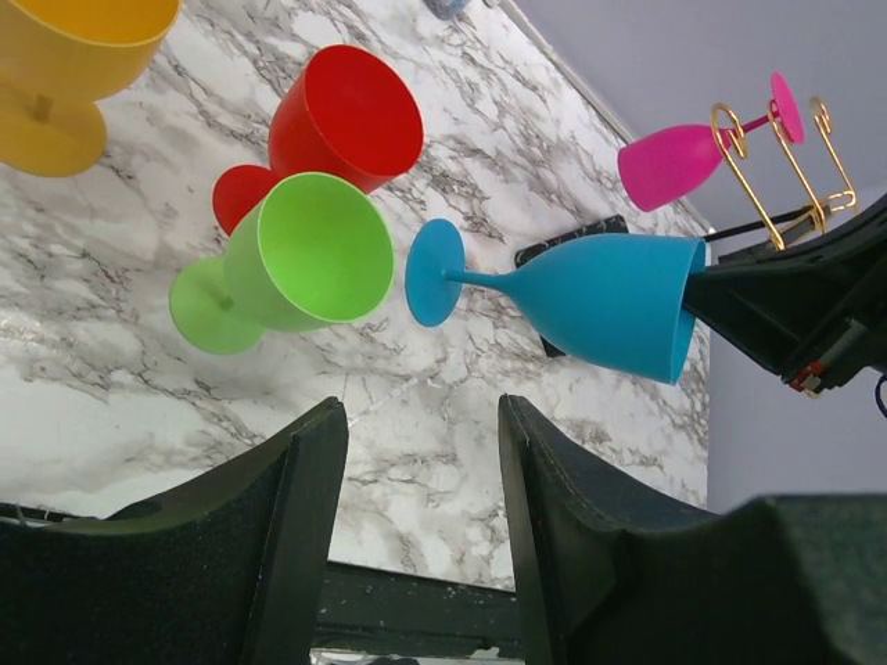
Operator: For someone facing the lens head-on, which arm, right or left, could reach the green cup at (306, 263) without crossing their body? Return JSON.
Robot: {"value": "right"}
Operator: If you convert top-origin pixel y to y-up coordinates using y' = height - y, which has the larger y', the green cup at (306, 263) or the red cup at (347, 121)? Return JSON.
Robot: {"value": "the red cup"}
